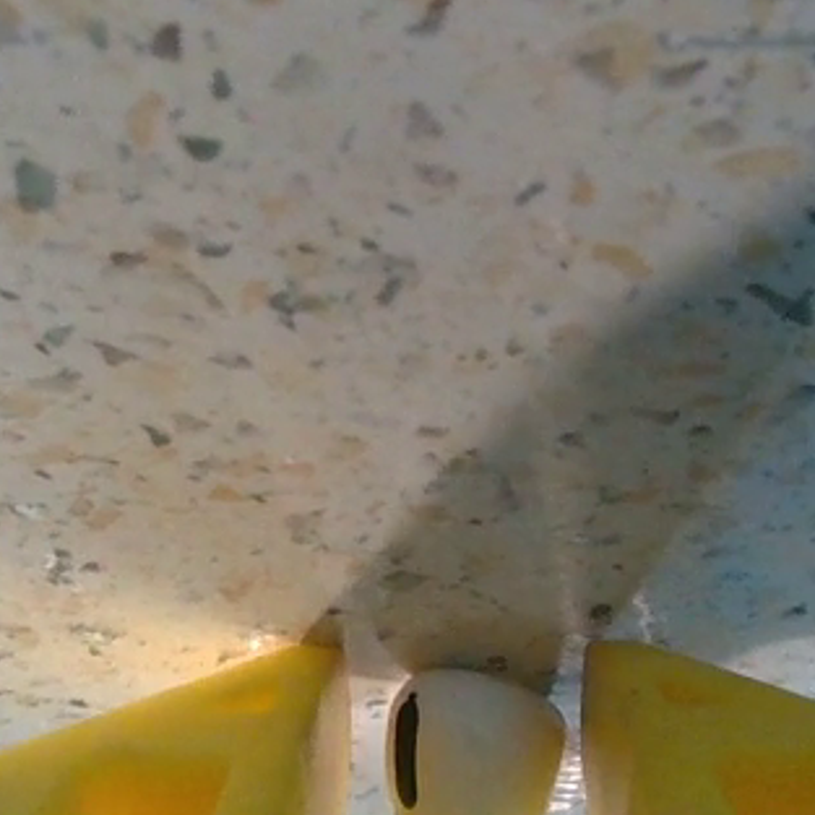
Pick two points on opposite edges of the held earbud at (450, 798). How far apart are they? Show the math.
True span ~ 1.5 cm
Endpoints: (388, 797), (549, 800)
Apparent span = sqrt((549 - 388)**2 + (800 - 797)**2) = 161 px
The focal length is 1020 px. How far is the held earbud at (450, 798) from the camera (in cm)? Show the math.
Distance = focal length * true span / apparent span = 1020 * 1.5 / 161 = 9.5 cm
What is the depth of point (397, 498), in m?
0.072
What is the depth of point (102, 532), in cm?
7.4
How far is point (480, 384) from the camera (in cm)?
6.4
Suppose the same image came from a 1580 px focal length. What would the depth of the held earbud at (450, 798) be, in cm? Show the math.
Distance = focal length * true span / apparent span = 1580 * 1.5 / 161 = 14.7 cm
